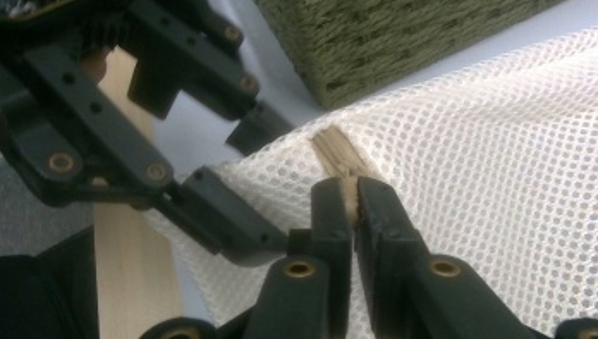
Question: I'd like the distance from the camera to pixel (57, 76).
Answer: 0.102 metres.

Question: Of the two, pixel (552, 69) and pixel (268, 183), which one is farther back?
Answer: Pixel (552, 69).

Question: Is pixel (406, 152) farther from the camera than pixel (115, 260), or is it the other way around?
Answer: Pixel (115, 260).

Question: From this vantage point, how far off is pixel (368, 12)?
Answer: 0.187 metres.

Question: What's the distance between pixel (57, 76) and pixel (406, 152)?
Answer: 0.100 metres.

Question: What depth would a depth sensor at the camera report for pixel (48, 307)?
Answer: 0.268 metres.

